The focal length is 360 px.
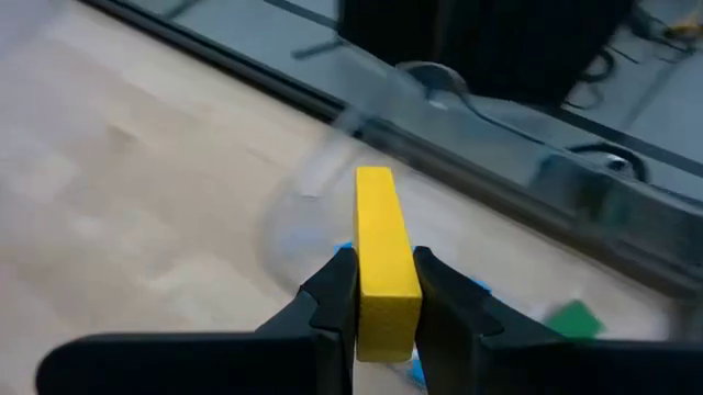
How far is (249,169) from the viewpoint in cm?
31.7

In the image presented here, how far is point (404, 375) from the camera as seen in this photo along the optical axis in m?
0.234

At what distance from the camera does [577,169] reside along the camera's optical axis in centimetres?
29.0

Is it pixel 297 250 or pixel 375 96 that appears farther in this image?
pixel 375 96

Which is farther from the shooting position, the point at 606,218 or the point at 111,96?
the point at 111,96

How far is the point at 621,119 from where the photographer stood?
1428 millimetres

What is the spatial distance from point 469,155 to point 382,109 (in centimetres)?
8.9

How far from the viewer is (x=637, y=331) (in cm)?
24.7

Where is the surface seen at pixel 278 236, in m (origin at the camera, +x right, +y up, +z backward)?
(-0.061, -0.030, -0.285)

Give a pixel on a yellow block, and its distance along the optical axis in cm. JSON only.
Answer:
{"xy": [380, 237], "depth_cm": 10.3}

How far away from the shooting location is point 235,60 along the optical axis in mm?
362

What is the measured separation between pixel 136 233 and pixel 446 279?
11.17 inches

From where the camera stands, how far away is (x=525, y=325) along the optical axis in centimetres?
6.2

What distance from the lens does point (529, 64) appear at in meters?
1.277

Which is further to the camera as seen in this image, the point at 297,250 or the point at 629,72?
the point at 629,72

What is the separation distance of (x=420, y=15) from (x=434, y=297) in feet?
4.586

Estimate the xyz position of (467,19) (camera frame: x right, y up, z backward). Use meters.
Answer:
(0.383, 0.609, -1.202)

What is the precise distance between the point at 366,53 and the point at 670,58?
1.384m
